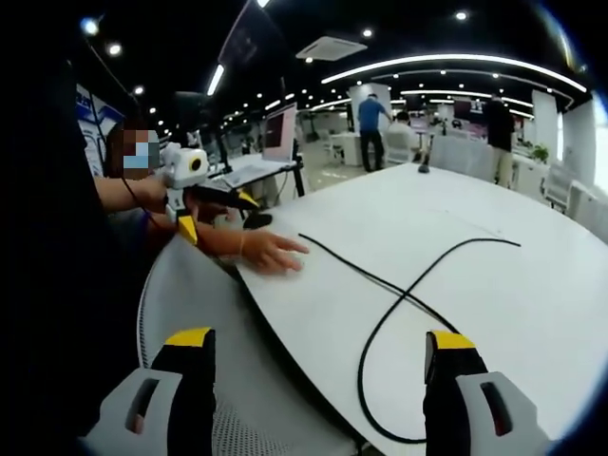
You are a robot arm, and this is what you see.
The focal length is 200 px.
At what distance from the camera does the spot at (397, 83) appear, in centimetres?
414.5 cm
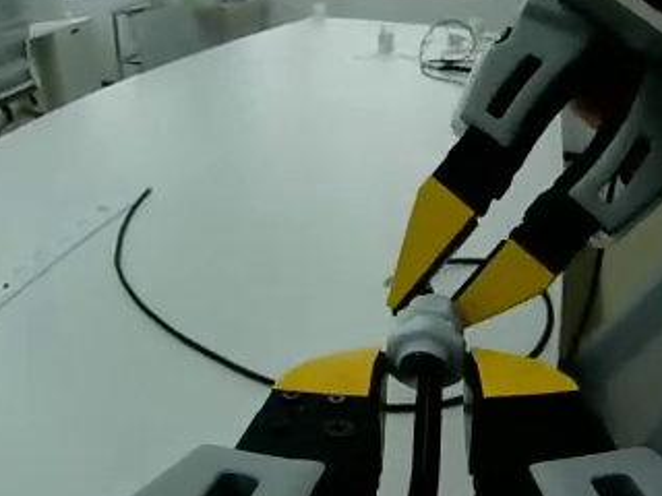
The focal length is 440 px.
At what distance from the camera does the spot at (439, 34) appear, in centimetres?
157.3 cm
